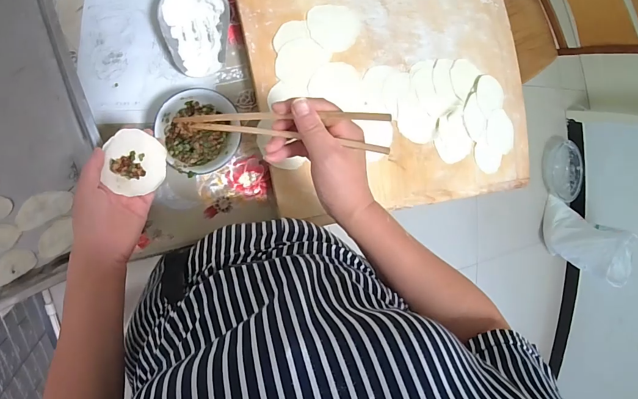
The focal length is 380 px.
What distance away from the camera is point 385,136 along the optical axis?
58.0cm

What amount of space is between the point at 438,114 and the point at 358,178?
306mm

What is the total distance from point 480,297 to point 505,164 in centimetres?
40.6

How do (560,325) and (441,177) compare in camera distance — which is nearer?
(441,177)

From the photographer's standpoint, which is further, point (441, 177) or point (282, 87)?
point (441, 177)

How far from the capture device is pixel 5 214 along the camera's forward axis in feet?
1.301

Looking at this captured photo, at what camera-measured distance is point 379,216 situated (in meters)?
0.380

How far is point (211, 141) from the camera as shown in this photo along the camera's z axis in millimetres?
505

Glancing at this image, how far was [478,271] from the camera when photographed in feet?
5.618

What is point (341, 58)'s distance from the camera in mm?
541

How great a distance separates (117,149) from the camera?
0.379 m

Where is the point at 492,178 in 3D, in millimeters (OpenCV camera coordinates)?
(338, -51, 671)

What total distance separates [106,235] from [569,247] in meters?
2.157

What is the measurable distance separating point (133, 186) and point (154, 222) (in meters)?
0.152

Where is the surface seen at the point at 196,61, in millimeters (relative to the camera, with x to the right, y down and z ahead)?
(-170, -211, 509)

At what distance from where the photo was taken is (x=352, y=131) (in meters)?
0.368

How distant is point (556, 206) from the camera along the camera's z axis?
1787 mm

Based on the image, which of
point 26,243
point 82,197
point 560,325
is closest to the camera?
point 82,197

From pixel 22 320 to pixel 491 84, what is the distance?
1.402 meters

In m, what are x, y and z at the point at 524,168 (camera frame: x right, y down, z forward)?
(0.432, -0.080, 0.697)

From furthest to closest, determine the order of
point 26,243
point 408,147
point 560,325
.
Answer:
point 560,325 → point 408,147 → point 26,243

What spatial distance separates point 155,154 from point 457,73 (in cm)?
50.9
